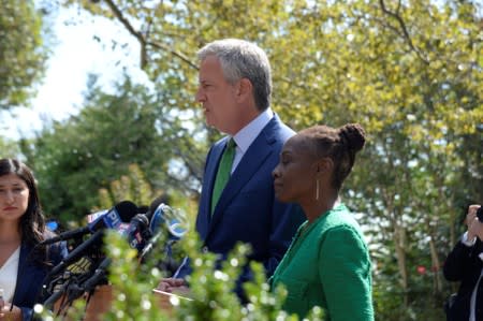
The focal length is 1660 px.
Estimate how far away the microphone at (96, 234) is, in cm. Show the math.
Opposite edges: (53, 268), (136, 214)
Real span across the view ≈ 38.1 cm
Apparent span = √((136 - 53)² + (268 - 214)²) = 99 px
Distance = focal length · real span / apparent span = 1660 · 38.1 / 99 = 638.8 cm
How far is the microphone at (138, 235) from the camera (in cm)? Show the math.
Opposite edges: (148, 217), (130, 244)
Real span across the view ≈ 12.2 cm
Apparent span = √((148 - 130)² + (244 - 217)²) = 32 px
Distance = focal length · real span / apparent span = 1660 · 12.2 / 32 = 632.9 cm
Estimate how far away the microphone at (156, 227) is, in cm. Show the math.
Opposite edges: (161, 203), (140, 260)
Real span across the view ≈ 22.1 cm
Apparent span = √((161 - 140)² + (260 - 203)²) = 61 px
Distance = focal length · real span / apparent span = 1660 · 22.1 / 61 = 601.4 cm
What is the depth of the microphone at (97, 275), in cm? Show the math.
Opposite edges: (110, 259), (83, 290)
Real span across the view ≈ 14.6 cm
Apparent span = √((110 - 83)² + (290 - 259)²) = 41 px
Distance = focal length · real span / apparent span = 1660 · 14.6 / 41 = 591.1 cm
